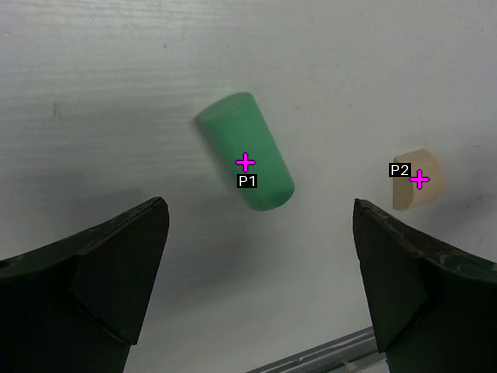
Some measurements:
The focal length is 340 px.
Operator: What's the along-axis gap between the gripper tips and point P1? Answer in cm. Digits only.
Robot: 3.1
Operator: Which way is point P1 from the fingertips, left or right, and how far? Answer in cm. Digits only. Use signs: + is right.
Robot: -0.8
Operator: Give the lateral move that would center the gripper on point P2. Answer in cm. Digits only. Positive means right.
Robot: 11.0
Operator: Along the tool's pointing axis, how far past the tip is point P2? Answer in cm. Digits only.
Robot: 6.6
